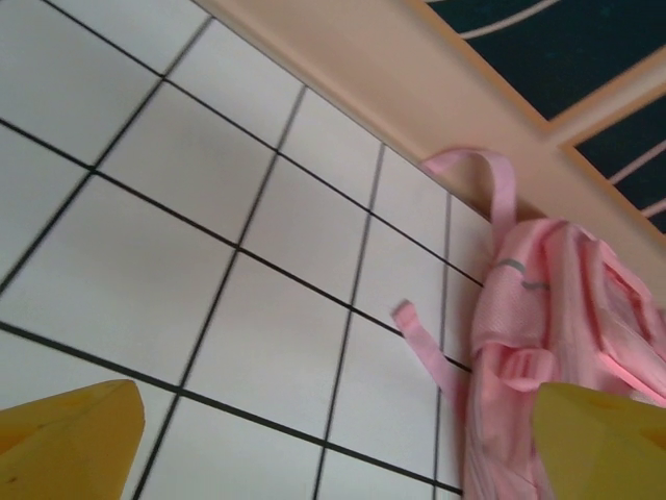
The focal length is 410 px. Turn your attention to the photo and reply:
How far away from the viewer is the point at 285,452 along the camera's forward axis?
24.7cm

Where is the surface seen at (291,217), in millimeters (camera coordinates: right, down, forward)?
(-31, -28, 322)

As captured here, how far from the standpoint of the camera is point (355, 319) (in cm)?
31.8

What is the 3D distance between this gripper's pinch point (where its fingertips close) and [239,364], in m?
0.172

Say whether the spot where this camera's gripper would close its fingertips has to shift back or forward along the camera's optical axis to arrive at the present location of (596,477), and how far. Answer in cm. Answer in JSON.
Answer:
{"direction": "back", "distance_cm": 2.0}

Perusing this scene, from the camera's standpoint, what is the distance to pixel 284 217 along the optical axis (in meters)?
0.318

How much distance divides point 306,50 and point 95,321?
0.315m

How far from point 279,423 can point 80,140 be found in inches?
8.36

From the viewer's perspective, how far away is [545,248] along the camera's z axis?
1.331ft

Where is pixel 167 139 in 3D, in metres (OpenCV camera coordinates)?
(-0.114, -0.079, 0.286)

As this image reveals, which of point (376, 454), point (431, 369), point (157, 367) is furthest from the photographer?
point (431, 369)

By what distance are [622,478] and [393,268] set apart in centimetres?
29.9

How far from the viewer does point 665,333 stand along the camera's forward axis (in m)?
0.406

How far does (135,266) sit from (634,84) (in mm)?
446

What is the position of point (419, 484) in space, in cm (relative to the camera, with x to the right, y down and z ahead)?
(6.4, 16.6, 29.2)

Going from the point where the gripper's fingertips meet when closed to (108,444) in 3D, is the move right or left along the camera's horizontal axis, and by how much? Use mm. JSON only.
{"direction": "left", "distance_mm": 46}

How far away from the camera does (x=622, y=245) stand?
20.75 inches

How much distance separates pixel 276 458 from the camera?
24.2 centimetres

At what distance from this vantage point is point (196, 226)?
0.894ft

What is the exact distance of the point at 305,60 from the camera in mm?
405

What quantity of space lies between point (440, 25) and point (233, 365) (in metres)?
0.335

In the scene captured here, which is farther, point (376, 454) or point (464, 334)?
point (464, 334)

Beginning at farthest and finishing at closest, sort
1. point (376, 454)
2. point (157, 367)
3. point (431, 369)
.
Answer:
point (431, 369), point (376, 454), point (157, 367)

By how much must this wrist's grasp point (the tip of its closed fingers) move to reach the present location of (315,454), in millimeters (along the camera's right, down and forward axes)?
(-11, 93, 163)

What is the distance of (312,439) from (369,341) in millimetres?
87

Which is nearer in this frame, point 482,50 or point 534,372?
point 534,372
